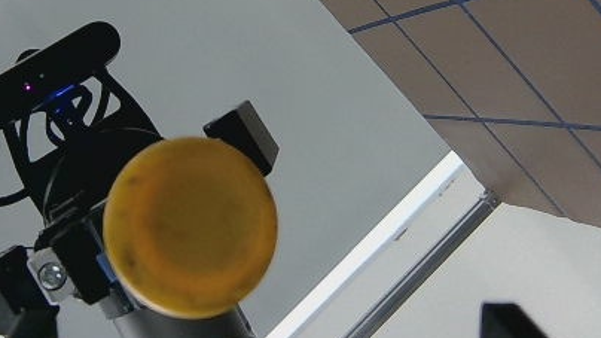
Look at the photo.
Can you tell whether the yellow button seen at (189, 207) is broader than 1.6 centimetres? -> Yes.
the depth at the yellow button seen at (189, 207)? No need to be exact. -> 15 centimetres.
